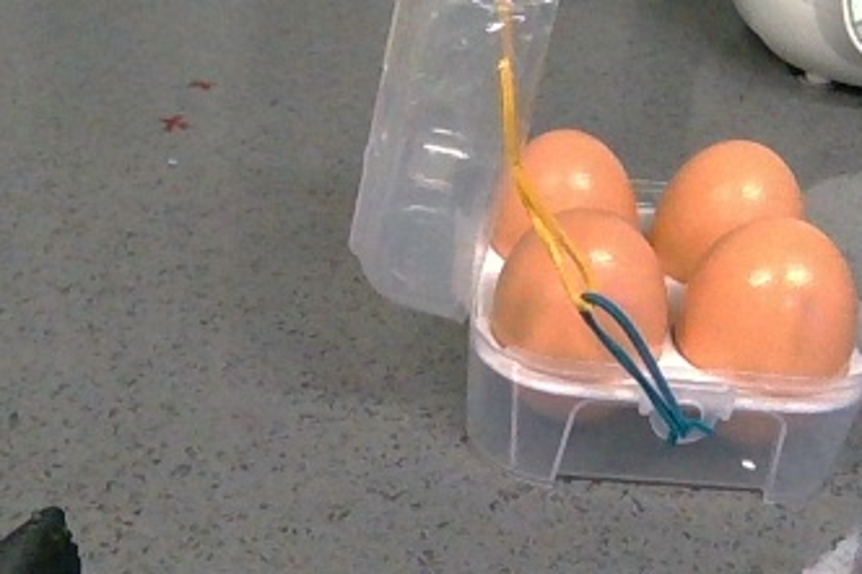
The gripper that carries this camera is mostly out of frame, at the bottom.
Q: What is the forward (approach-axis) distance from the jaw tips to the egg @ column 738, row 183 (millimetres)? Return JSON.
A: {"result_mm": 181}
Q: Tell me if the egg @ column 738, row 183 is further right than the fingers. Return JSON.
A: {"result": true}
